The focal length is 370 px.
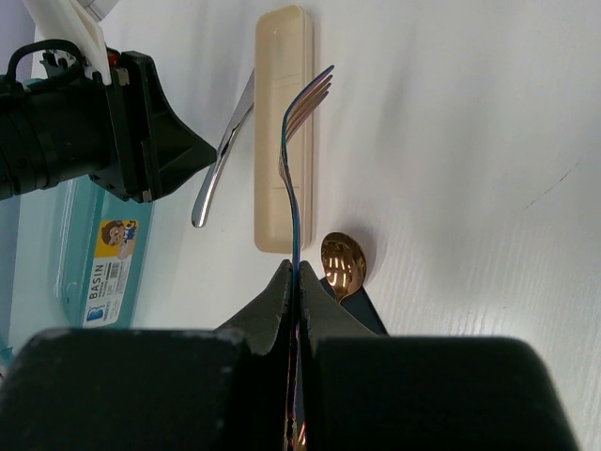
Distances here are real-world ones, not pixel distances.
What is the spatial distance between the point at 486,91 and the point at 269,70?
0.179 metres

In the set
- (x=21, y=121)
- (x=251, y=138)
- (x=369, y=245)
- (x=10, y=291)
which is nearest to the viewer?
(x=21, y=121)

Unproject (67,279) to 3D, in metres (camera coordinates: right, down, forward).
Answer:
(-0.351, 0.081, 0.545)

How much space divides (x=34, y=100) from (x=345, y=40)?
0.715ft

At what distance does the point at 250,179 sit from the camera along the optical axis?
13.61 inches

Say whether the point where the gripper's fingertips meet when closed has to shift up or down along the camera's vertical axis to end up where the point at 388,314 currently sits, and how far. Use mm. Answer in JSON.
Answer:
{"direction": "down", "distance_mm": 48}

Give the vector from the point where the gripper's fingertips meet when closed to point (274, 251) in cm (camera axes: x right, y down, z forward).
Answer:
(-2.1, 0.5, 17.7)

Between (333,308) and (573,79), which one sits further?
(573,79)

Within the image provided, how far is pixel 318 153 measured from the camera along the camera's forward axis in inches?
11.99

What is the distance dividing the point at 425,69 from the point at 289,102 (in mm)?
116

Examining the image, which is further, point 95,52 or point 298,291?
point 95,52

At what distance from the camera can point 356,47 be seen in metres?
0.285

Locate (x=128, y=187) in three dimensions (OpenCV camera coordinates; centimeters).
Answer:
(-11.7, -2.5, 24.6)

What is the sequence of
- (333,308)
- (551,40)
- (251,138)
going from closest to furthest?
(333,308) → (551,40) → (251,138)

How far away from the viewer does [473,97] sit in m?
0.240

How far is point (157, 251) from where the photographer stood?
16.66 inches

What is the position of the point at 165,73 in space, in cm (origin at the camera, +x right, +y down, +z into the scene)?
(-15.4, -17.1, 41.3)

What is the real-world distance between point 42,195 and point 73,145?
0.474 metres

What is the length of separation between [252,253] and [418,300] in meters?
0.157

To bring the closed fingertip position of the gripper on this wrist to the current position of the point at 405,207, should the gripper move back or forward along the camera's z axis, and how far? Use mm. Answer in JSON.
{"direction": "forward", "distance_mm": 116}

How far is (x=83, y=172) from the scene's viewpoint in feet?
0.768

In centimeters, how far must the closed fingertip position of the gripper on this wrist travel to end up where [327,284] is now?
14.7

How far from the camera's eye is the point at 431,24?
0.254 metres

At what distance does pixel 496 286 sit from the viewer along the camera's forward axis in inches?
9.18

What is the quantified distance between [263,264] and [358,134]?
0.142 m

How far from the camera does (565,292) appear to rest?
0.213m

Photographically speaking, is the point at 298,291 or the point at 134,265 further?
the point at 134,265
